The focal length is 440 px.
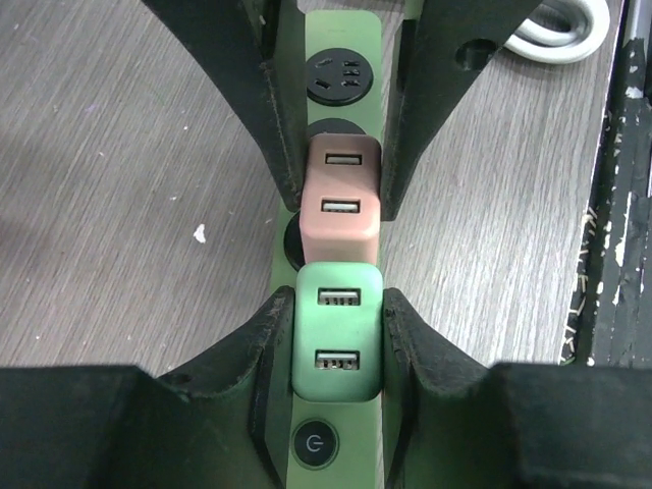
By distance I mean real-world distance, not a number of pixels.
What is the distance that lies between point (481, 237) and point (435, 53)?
0.496 feet

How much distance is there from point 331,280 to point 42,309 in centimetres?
18.5

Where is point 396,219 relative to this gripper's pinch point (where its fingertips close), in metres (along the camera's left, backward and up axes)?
(-0.034, -0.081, 0.032)

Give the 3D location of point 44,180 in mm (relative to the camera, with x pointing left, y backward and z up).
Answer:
(162, -258, 37)

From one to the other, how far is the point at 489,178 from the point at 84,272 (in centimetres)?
22.2

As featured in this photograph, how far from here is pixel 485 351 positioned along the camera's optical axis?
205 mm

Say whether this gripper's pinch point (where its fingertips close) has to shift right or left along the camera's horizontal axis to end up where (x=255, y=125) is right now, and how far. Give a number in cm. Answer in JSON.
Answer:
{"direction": "left", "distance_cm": 2.1}

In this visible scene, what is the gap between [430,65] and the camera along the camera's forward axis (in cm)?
9.1

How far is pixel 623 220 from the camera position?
8.57 inches

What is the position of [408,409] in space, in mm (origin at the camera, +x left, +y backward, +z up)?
(-12, -64, -24)

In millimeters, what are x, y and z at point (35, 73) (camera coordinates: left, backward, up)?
(184, -283, 108)

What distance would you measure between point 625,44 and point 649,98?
0.04 meters

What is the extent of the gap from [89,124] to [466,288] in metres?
0.24

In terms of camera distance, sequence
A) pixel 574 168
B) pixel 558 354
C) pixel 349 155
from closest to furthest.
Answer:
pixel 349 155, pixel 558 354, pixel 574 168

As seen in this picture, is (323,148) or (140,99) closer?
(323,148)

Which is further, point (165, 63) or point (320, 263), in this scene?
point (165, 63)

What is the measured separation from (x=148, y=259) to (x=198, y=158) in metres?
0.06

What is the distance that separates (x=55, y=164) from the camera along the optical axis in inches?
10.27

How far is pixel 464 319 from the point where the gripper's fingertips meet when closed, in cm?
9.1

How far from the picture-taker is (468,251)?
0.22 metres

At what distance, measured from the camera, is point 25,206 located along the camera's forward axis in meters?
0.25

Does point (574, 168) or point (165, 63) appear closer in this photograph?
point (574, 168)

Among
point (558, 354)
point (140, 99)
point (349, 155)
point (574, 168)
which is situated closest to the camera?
point (349, 155)

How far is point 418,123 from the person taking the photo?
109mm

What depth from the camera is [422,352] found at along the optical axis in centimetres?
8.8

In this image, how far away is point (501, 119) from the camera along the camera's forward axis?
0.794 feet

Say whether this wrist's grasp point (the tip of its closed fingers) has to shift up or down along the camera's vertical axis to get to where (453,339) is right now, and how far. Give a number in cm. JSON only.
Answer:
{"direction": "down", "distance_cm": 2.7}
